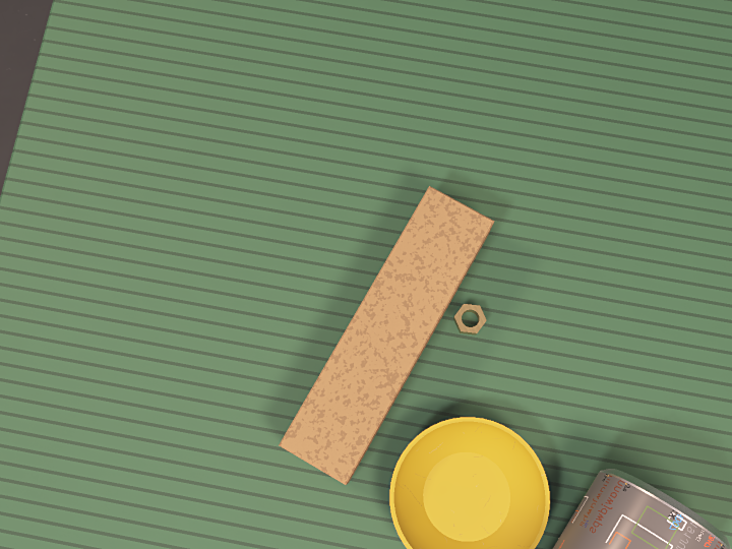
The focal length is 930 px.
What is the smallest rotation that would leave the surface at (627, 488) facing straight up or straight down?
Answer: About 47°.
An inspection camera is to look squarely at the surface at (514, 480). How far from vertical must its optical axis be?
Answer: About 41°.
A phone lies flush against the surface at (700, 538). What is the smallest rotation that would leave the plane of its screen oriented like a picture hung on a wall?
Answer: About 71°.
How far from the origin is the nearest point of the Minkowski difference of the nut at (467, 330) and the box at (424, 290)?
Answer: About 0.006 m.
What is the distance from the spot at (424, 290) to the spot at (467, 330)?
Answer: About 0.041 m.
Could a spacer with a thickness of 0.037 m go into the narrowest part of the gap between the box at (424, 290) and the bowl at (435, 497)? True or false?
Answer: False.
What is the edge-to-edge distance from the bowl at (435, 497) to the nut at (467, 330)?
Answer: About 0.051 m.
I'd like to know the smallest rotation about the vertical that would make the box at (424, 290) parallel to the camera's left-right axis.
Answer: About 60°.
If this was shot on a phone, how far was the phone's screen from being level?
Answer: About 11°.
